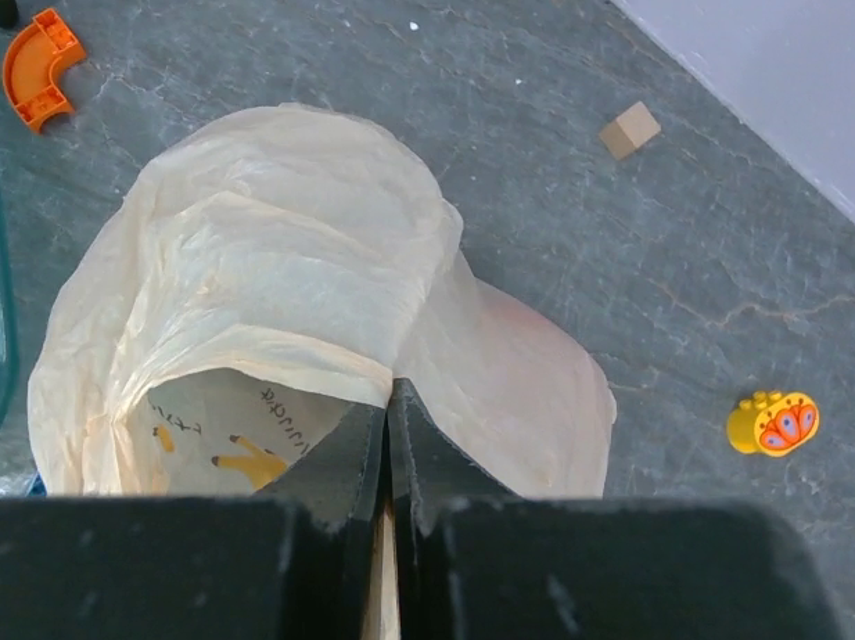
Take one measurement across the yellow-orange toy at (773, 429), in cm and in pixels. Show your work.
True size ≈ 5.2 cm
Edges: (773, 391), (773, 456)
Size in the image = 456 - 391 = 65 px
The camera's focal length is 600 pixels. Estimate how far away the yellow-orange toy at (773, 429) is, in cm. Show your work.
Depth = focal length × true size / size in the image = 600 × 5.2 / 65 = 48.0 cm
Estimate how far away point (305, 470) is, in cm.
8.8
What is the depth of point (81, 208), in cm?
42.5
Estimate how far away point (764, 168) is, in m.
0.536
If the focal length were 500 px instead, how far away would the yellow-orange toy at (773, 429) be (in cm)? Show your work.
Depth = focal length × true size / size in the image = 500 × 5.2 / 65 = 40.0 cm
